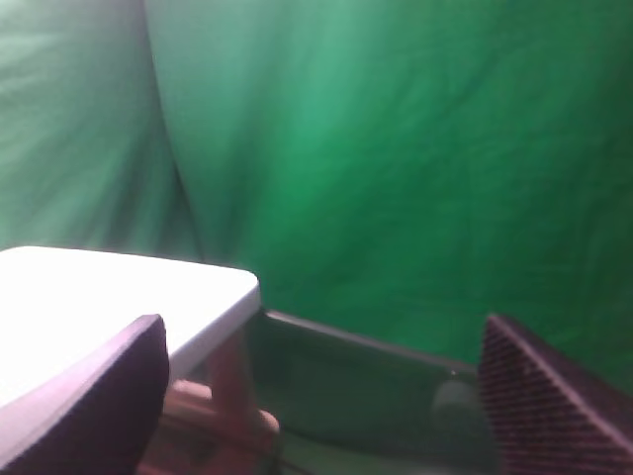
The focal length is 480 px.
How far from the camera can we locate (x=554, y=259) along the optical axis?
0.479 meters

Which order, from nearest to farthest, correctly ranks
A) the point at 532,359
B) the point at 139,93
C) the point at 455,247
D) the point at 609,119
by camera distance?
the point at 532,359 < the point at 609,119 < the point at 455,247 < the point at 139,93

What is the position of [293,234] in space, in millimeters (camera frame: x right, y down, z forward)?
(-32, 13, 593)

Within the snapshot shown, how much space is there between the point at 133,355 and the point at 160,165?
584 mm

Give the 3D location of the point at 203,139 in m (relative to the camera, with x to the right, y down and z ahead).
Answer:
(-0.147, -0.107, 0.614)

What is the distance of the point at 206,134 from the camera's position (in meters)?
0.610

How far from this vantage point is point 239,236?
24.97 inches

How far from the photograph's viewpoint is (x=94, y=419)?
0.086 metres

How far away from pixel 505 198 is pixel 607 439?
434 mm

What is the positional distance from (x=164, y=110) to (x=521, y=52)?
42.6 centimetres

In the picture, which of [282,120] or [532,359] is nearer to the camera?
[532,359]

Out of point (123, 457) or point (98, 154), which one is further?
point (98, 154)

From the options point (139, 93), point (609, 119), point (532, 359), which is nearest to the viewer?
point (532, 359)

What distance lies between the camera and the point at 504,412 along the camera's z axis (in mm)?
106

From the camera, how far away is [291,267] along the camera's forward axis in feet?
1.991

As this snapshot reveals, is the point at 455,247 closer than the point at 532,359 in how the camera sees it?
No

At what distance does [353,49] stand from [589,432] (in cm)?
47.0

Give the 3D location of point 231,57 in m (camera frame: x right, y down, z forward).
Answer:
(-0.101, -0.191, 0.562)

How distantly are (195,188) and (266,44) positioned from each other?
0.215 m

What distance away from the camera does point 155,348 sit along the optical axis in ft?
0.366

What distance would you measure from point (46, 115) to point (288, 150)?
27.5cm

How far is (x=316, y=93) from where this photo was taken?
1.749 feet

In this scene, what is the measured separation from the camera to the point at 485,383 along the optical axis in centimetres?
11.7
